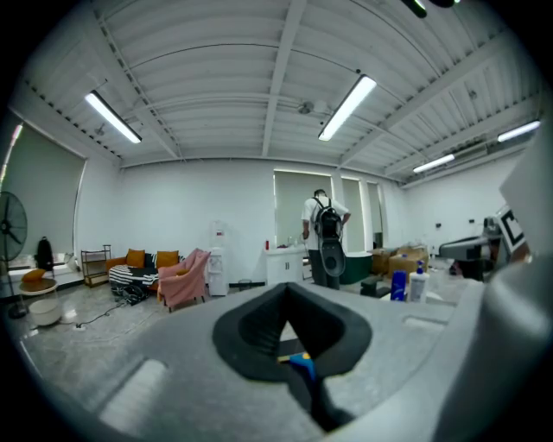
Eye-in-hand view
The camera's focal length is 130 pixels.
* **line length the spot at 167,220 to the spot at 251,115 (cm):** 253
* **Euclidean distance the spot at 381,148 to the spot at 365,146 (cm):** 70
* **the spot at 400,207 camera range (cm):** 362
